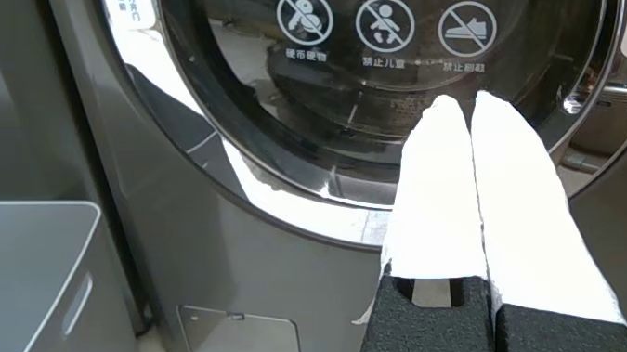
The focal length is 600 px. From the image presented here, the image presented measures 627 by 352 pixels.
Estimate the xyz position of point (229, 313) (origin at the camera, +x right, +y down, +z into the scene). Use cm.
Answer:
(-10.7, 18.2, 83.8)

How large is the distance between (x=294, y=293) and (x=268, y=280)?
0.120ft

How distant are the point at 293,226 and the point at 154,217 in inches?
7.16

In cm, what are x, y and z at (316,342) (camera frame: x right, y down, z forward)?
(0.6, 22.4, 83.2)

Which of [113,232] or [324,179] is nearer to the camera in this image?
[324,179]

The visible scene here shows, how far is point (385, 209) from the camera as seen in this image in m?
0.645

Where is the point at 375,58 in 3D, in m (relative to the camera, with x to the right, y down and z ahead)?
(0.059, -0.112, 0.566)

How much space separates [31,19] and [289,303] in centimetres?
43.9

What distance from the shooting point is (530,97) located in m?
0.558

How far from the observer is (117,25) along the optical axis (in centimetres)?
60.4

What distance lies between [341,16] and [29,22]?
0.351 m

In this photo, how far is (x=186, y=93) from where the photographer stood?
62.5 centimetres

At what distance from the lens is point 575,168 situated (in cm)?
57.8

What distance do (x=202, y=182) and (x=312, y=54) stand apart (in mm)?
212

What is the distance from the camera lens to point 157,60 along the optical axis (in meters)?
0.612

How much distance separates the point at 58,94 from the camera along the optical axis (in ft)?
2.432

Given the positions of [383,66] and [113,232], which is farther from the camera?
[113,232]

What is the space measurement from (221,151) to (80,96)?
209 millimetres

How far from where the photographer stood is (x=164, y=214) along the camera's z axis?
0.759 metres

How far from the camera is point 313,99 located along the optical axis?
607 millimetres
